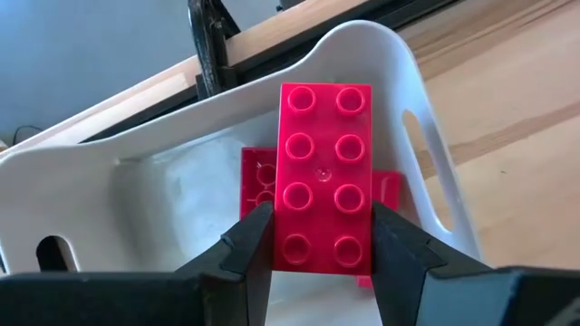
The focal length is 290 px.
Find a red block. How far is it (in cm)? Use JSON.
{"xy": [323, 175], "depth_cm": 9.5}
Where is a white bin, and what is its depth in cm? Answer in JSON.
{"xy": [131, 194], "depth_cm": 20.7}
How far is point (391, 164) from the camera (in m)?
0.18
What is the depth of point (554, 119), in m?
0.18
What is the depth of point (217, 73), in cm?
17.3
